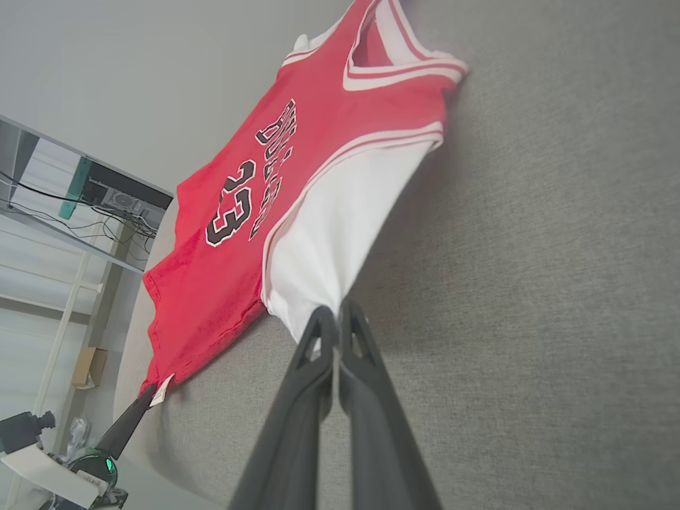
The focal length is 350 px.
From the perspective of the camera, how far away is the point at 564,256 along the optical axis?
144mm

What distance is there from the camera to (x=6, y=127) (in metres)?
0.88

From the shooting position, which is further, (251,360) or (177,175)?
(177,175)

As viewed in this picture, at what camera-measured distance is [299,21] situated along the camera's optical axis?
0.68 m

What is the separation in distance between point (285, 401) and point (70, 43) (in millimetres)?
904

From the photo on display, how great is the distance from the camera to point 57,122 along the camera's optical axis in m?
0.81

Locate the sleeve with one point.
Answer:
(341, 220)

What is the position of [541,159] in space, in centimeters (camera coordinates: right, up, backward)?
(9.2, 4.4, -16.5)

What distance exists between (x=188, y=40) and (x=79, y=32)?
199 mm

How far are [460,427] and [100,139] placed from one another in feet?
3.40

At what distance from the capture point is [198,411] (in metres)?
0.33

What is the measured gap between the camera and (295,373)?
7.7 cm

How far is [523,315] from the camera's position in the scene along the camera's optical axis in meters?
0.15

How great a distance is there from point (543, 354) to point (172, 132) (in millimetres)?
960

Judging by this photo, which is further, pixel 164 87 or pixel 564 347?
pixel 164 87

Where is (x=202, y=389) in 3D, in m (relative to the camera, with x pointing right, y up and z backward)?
(-0.138, -0.136, -0.335)

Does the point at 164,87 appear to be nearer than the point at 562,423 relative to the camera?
No

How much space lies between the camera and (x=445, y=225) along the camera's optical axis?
189 millimetres
